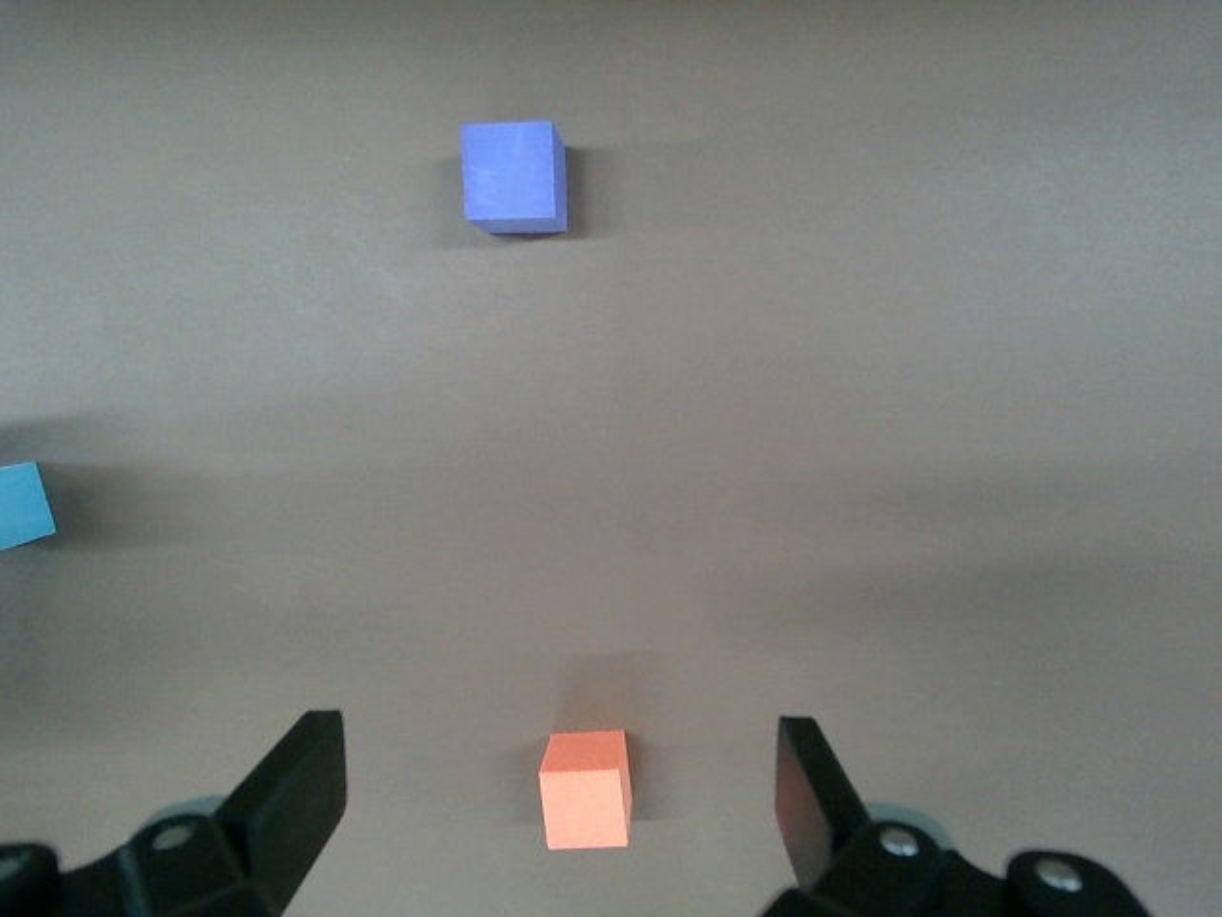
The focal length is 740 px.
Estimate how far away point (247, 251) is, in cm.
55.0
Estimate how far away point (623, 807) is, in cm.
54.2
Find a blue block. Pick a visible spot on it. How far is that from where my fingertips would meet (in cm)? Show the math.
Where the fingertips would meet: pixel (567, 730), depth ≈ 16.4 cm
Blue block: pixel (27, 520), depth ≈ 57.3 cm
Forward = object depth − fingertip depth = 57.3 − 16.4 = 40.9 cm
Right of the fingertips ≈ -45.0 cm
Down from the fingertips ≈ -1.3 cm
Distance = √(forward² + right² + down²) = √(40.9² + (-45.0)² + (-1.3)²) = 60.8 cm
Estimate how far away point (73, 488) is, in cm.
58.9
